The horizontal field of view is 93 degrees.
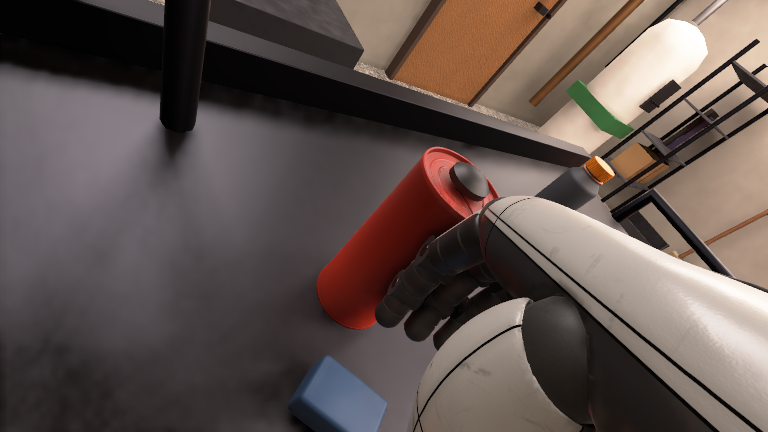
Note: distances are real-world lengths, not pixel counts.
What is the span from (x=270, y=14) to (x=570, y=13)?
3.60 meters

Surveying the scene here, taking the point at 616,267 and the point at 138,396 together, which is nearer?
the point at 616,267

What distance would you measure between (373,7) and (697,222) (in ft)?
12.82

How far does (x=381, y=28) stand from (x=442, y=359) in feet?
10.26

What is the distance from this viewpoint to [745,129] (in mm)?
3613

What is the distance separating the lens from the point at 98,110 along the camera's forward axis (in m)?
0.31

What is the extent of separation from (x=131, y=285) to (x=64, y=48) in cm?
24.6

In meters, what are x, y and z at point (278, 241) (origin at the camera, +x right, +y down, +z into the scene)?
(-0.096, 0.023, 0.335)

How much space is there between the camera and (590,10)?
11.650ft

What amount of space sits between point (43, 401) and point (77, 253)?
3.55 inches

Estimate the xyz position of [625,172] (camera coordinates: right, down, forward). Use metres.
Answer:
(2.440, -0.439, 3.730)

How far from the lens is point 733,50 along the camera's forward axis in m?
3.69

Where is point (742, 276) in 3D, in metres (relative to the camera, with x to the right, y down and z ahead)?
(3.506, 0.592, 3.611)

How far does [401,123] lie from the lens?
0.59 m

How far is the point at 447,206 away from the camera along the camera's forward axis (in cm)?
22.0

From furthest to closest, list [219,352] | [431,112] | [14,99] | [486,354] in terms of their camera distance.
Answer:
[431,112], [14,99], [219,352], [486,354]

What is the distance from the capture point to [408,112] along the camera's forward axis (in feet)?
1.89

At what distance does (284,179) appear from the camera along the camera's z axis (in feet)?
1.27

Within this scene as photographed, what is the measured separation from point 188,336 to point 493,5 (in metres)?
3.40

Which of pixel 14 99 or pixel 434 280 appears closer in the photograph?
pixel 434 280

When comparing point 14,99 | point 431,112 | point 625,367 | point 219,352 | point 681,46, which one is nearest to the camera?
point 625,367

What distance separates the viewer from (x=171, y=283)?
26.2cm

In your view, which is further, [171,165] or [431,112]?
[431,112]
